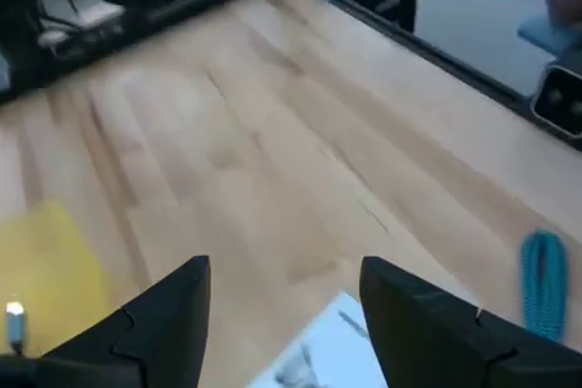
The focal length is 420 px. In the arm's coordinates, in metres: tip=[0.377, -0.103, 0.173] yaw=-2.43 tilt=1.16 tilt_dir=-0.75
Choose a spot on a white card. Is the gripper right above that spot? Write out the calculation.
White card: pixel (336, 386)
Spot straight below the gripper: below the image
Offset right in the image ≈ 0.003 m
Offset up in the image ≈ 0.031 m
Image right, in the arm's axes = (cos(yaw), sin(yaw)) = (cos(-2.43), sin(-2.43)) = (-0.757, -0.653)
Image up, in the arm's axes = (-sin(yaw), cos(yaw)) = (0.653, -0.757)
Move = offset right × image right + offset up × image up = 0.003 × (-0.757, -0.653) + 0.031 × (0.653, -0.757) = (0.018, -0.025) m
New position = tip + move = (0.377, -0.103) + (0.018, -0.025) = (0.395, -0.128) m
Distance to move = √(0.018² + (-0.025)²) = 0.031 m
Lined up (within 0.02 m)? 0.031 ≥ 0.02, so no
